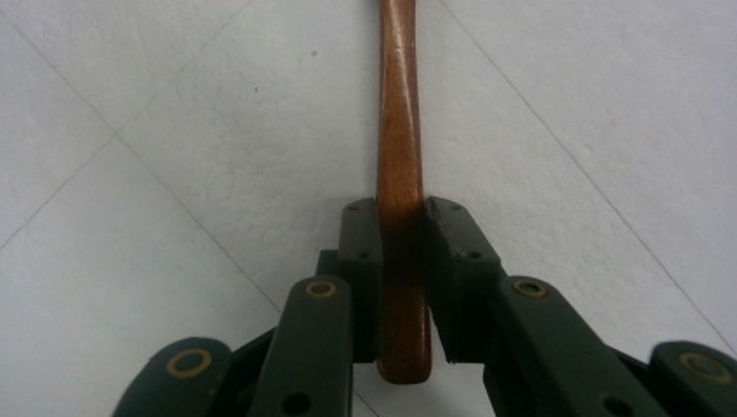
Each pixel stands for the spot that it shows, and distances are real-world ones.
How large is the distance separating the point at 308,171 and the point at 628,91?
0.092 meters

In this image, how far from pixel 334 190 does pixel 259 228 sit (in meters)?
0.025

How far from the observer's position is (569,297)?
11.3 cm

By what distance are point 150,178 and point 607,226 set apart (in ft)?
0.443

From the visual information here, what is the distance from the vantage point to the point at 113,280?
0.116m

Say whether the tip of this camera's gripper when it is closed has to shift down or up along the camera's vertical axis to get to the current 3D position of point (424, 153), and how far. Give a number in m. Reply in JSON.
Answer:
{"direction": "up", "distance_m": 0.021}

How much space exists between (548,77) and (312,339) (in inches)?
3.67

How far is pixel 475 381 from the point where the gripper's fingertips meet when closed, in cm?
5.4

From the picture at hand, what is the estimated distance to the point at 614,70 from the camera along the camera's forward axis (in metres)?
0.103

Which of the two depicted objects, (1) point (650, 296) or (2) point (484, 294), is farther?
(1) point (650, 296)

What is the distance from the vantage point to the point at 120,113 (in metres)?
0.109

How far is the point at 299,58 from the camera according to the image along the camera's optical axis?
0.344 feet

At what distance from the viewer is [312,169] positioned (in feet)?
0.359

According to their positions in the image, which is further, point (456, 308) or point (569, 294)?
point (569, 294)

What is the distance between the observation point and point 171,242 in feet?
0.374

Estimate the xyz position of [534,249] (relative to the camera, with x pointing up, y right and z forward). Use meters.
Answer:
(-0.012, 0.049, 0.111)

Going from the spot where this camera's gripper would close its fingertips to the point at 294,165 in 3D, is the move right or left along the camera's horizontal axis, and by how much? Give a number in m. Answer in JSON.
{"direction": "left", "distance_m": 0.030}

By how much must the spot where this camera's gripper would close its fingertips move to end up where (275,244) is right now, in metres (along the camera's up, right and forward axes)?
(-0.004, -0.036, 0.001)

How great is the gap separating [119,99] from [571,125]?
0.424ft

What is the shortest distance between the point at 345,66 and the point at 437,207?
0.159ft

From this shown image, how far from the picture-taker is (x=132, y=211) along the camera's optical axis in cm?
11.3

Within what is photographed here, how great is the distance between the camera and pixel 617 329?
0.114m

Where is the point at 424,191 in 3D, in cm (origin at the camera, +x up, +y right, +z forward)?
(0.4, 1.4, 9.4)

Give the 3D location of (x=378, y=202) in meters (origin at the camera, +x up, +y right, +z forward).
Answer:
(0.001, 0.002, 0.092)
